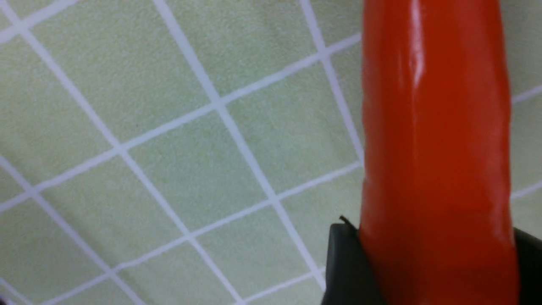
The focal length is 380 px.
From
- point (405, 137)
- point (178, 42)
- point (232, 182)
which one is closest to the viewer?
point (405, 137)

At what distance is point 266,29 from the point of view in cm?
11.3

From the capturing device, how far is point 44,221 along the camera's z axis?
5.50 inches

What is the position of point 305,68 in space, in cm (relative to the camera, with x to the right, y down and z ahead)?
(1.0, -2.8, 12.0)

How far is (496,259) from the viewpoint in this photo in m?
0.087

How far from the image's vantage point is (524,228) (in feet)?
0.562

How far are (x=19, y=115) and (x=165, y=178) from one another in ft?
0.158

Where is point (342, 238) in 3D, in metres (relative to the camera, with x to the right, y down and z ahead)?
(0.018, 0.022, 0.103)

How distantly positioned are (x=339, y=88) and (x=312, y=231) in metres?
0.062

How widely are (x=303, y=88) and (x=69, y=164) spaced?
3.23 inches

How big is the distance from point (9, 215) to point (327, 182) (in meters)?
0.115

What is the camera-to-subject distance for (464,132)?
0.266 feet

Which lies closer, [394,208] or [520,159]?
[394,208]

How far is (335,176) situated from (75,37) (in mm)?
95

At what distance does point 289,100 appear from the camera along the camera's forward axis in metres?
0.125

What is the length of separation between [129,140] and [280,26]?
2.42 inches

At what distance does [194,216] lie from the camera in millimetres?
146

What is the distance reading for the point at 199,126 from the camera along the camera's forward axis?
12.7 centimetres

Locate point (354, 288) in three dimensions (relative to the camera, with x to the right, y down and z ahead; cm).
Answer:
(1.6, 2.7, 7.9)

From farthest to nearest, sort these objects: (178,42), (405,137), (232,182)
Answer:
(232,182) → (178,42) → (405,137)

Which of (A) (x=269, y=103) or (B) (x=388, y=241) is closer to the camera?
(B) (x=388, y=241)

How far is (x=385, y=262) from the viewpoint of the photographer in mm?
89

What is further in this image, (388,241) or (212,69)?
(212,69)
